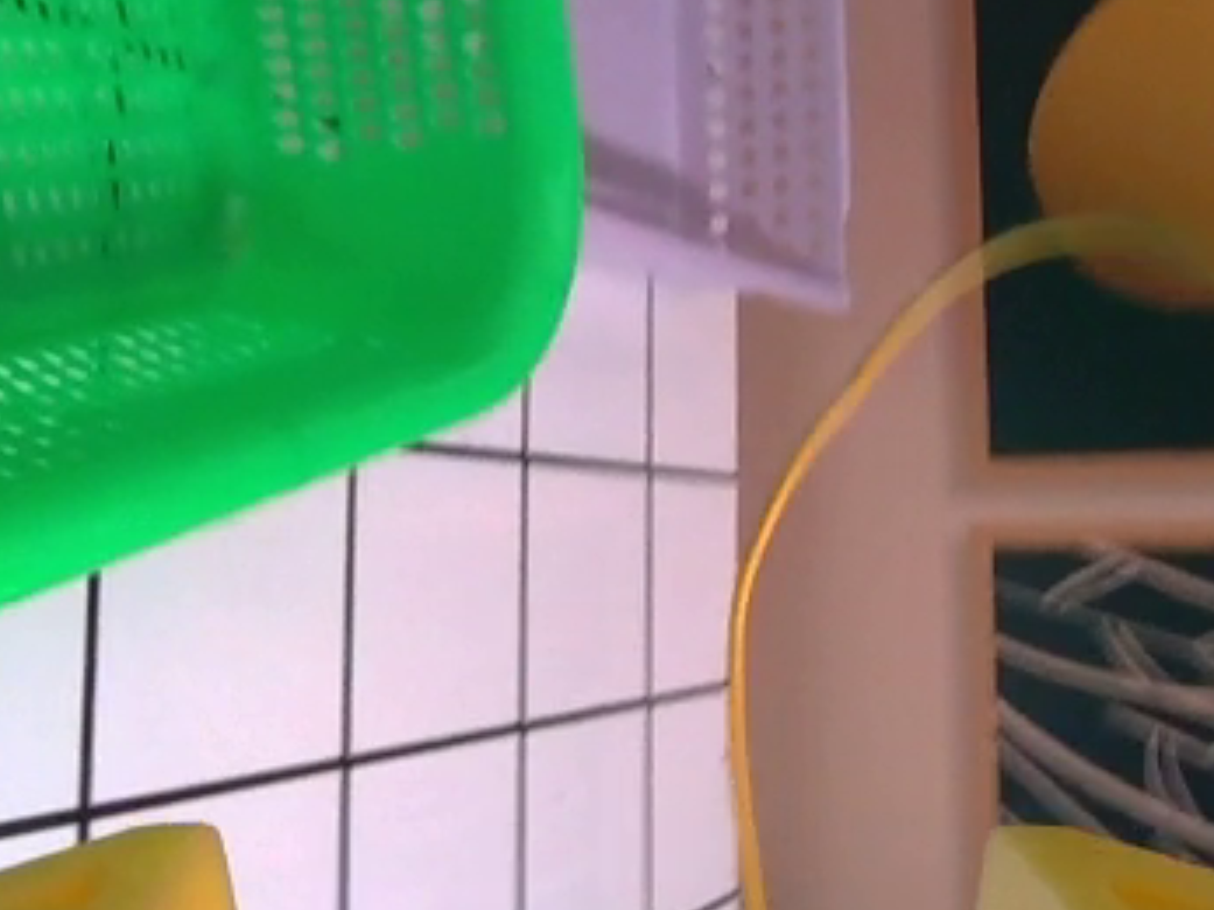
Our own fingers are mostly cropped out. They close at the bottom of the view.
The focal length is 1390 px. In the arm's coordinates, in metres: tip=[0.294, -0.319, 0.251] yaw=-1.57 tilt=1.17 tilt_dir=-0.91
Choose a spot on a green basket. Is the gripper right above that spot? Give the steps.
Green basket: pixel (26, 148)
Going straight down, the gripper lands: left of the image
Offset right in the image ≈ 0.132 m
Offset up in the image ≈ 0.123 m
Image right, in the arm's axes = (cos(yaw), sin(yaw)) = (cos(-1.57), sin(-1.57)) = (0.001, -1.000)
Image up, in the arm's axes = (-sin(yaw), cos(yaw)) = (1.000, 0.001)
Move = offset right × image right + offset up × image up = 0.132 × (0.001, -1.000) + 0.123 × (1.000, 0.001) = (0.123, -0.132) m
Goal = tip + move = (0.294, -0.319) + (0.123, -0.132) = (0.417, -0.451) m
Distance to move = √(0.123² + (-0.132)²) = 0.180 m
Lined up (within 0.02 m)? 0.180 ≥ 0.02, so no
